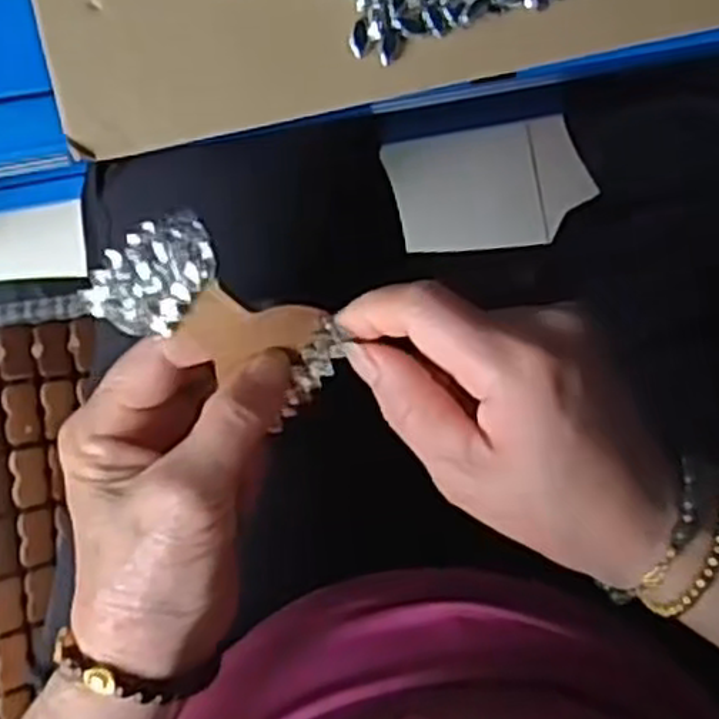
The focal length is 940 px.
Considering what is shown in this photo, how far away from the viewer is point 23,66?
0.317m

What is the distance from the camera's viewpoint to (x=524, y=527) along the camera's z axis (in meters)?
0.303

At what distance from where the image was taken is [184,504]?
0.299 m

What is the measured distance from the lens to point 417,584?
0.418 metres

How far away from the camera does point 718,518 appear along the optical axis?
1.010 ft

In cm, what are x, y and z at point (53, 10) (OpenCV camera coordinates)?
(-10.5, -12.0, 31.5)

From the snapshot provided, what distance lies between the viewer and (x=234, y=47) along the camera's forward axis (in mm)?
320

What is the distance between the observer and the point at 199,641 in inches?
12.59

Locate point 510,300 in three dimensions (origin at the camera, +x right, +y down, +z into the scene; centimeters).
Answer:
(8.7, -3.5, 54.2)

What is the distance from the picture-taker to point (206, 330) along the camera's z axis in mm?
320

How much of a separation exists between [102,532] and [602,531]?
154 mm

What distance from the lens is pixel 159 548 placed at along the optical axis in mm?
300

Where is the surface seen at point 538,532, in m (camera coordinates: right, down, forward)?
(0.056, 0.052, 0.301)

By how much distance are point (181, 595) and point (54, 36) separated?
0.189 m
